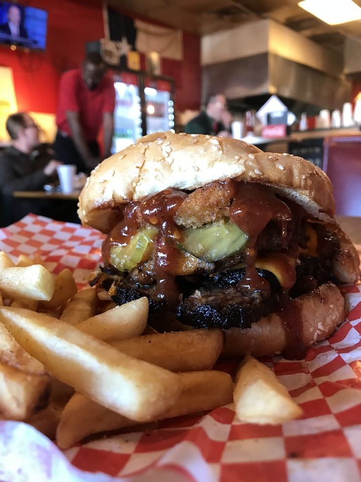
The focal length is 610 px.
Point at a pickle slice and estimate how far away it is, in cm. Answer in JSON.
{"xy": [214, 241], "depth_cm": 27.1}
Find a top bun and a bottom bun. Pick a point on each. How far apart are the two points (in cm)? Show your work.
Top bun: pixel (195, 173), depth ≈ 27.1 cm
Bottom bun: pixel (273, 325), depth ≈ 28.0 cm
Gap across the image ≈ 7.7 cm
Depth gap = 28.0 − 27.1 = 0.9 cm
Distance = √(gap across the image² + depth gap²) = √(7.7² + 0.9²) = 7.8 cm
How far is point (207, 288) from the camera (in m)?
0.277
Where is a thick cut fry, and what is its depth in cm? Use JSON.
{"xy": [106, 419], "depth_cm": 21.8}
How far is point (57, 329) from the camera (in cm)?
23.0
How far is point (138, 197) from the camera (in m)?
0.283
